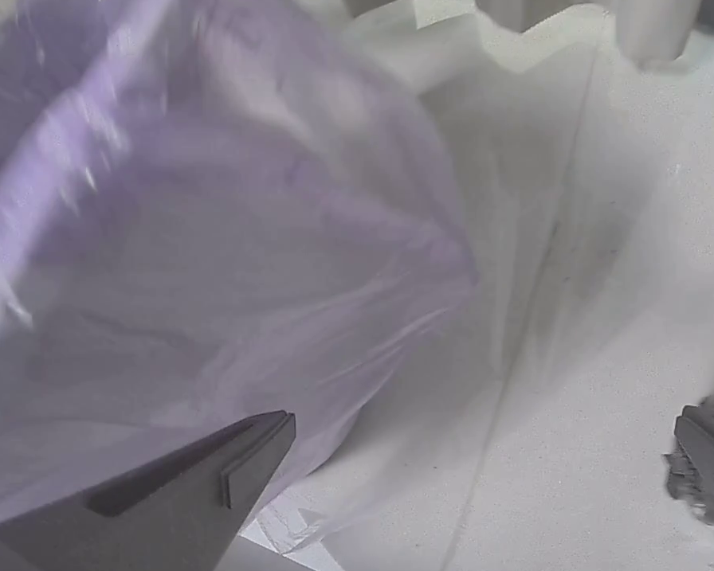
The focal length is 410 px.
- Which lies at a shorter distance from the camera: pixel (369, 407) or pixel (446, 470)? Format: JSON
- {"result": "pixel (446, 470)"}
- Which sits closer to the camera, pixel (229, 457) or pixel (343, 565), in this frame? Format: JSON
- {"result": "pixel (229, 457)"}
- Could you estimate how far pixel (475, 87) is from the camera? [inches] Format: JSON
- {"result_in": 14}
- I want to know how far pixel (603, 330) is from pixel (493, 564). [inches] Format: JSON
- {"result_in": 6}
- Work out how far pixel (603, 330) is from the camera's viewpoint. [inches] Format: JSON
- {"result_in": 9}
